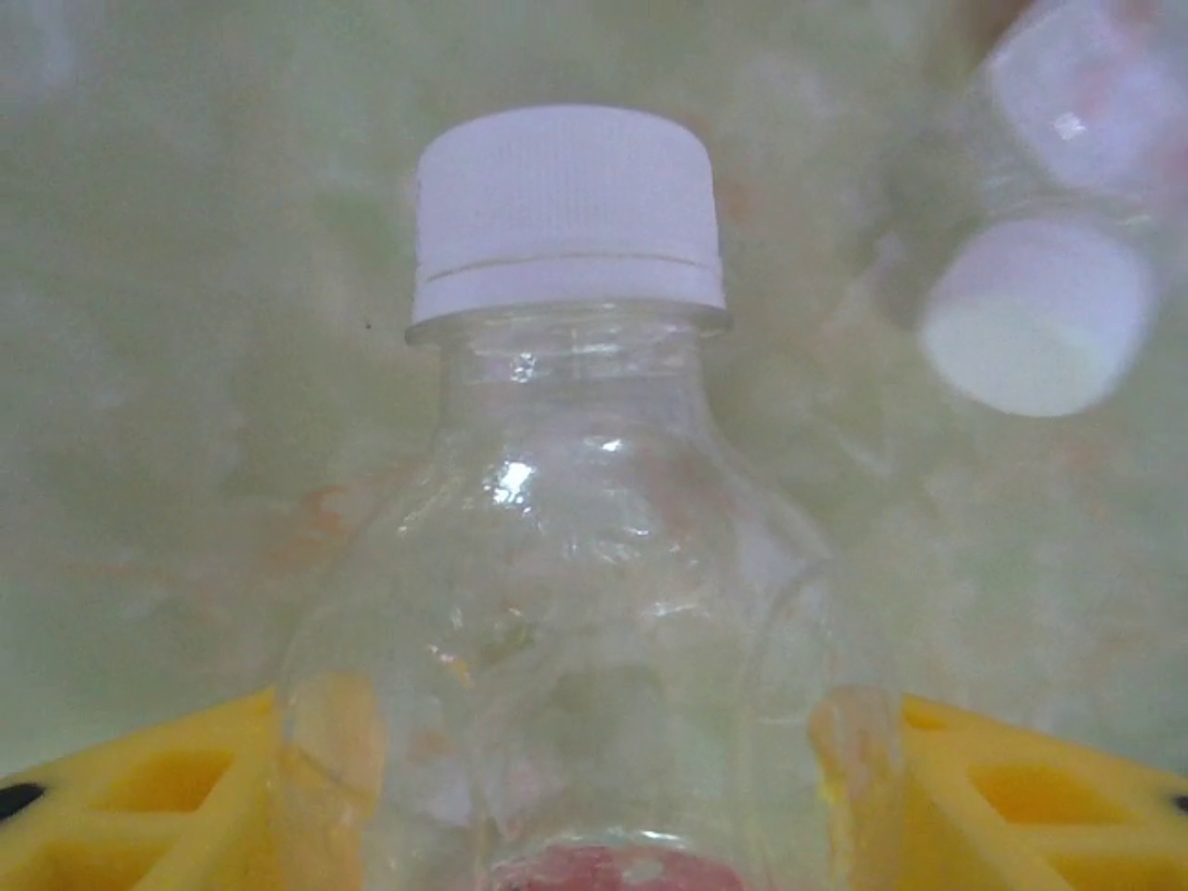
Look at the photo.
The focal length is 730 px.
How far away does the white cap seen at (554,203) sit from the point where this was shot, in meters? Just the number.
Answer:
0.072
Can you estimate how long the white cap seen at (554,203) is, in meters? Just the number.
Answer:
0.033
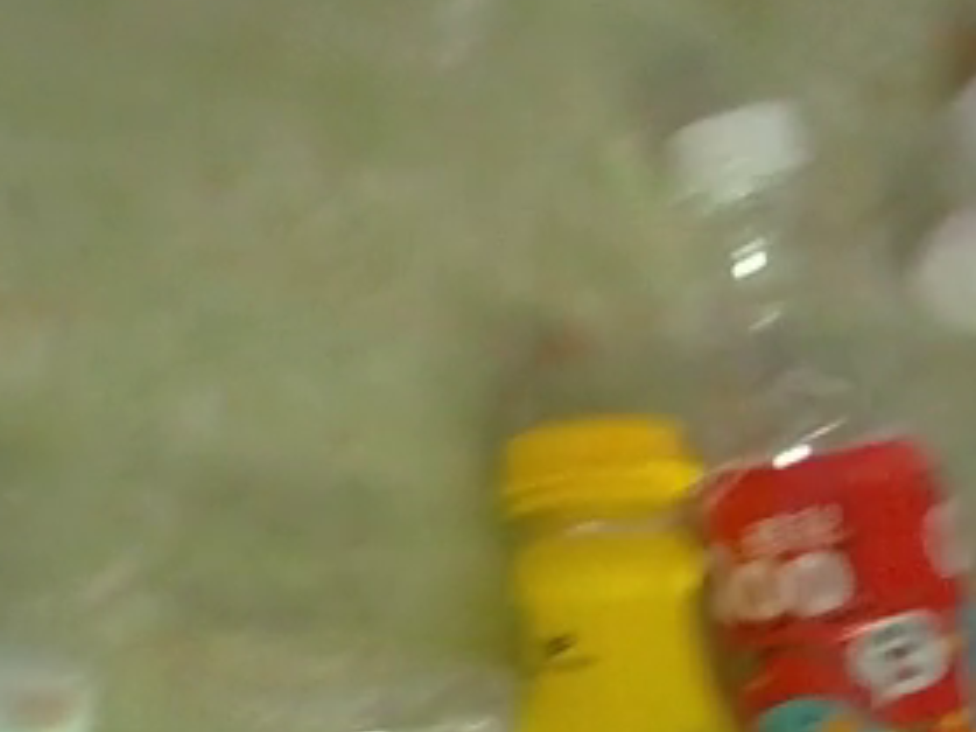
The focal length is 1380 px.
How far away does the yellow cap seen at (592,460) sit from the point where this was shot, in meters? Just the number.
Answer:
0.301
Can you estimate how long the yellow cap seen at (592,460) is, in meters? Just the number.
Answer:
0.043
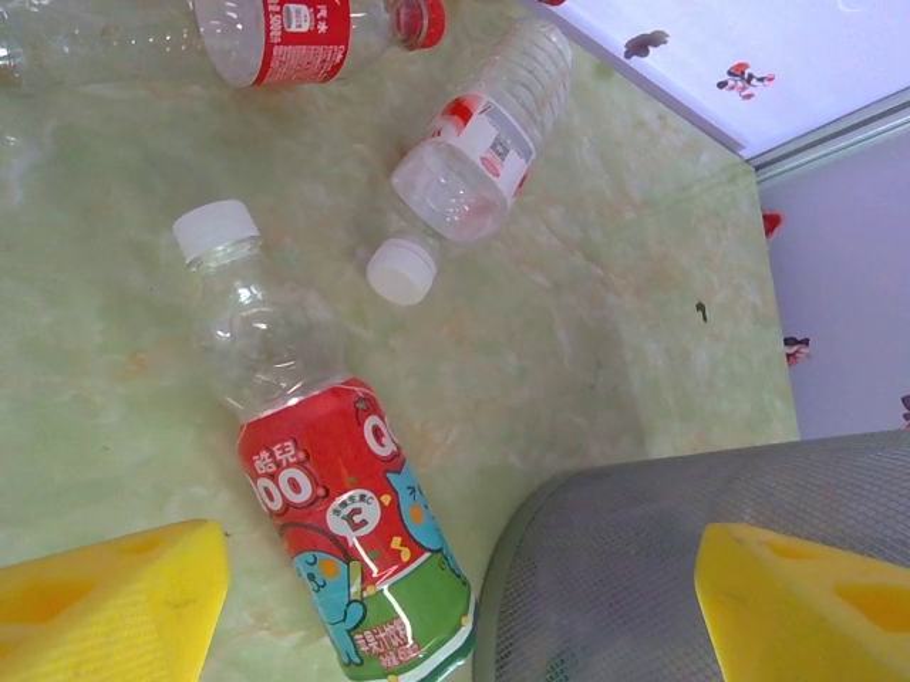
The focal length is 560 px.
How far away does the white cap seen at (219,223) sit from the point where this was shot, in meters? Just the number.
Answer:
0.219
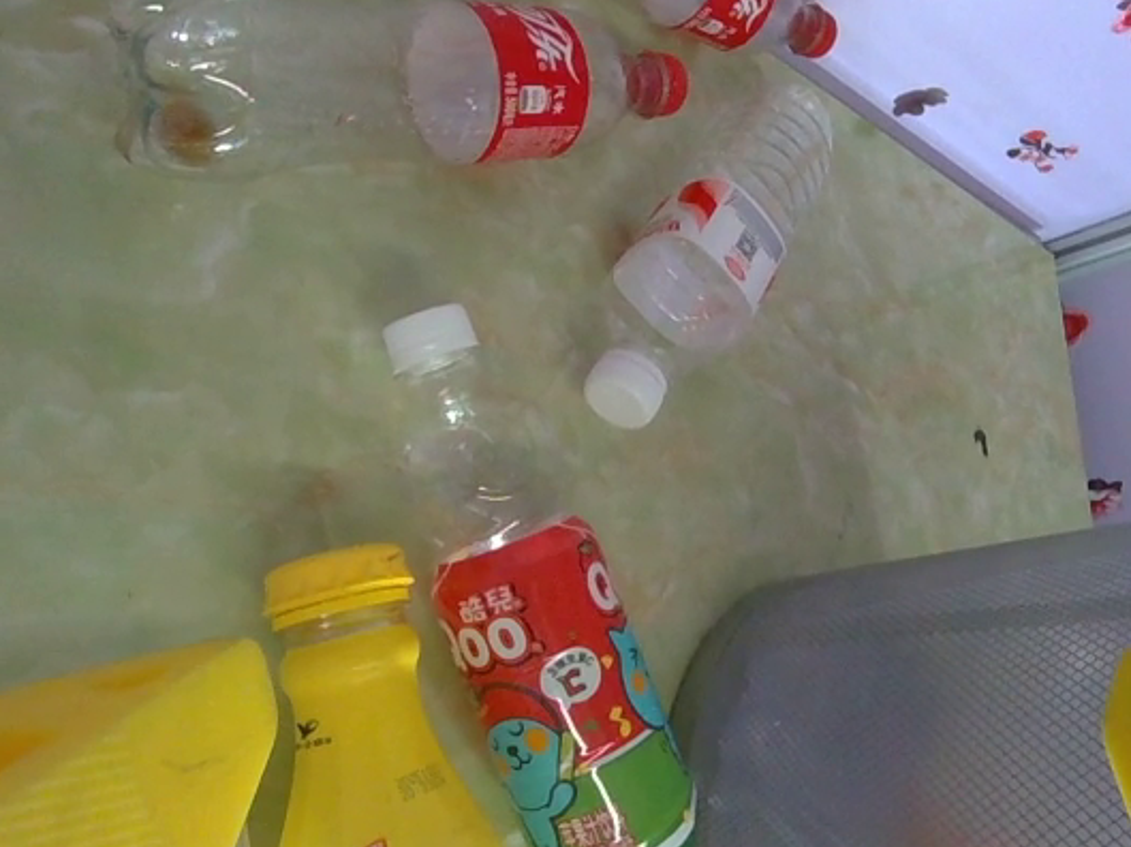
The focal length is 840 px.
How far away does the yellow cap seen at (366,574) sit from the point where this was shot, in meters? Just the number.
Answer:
0.253
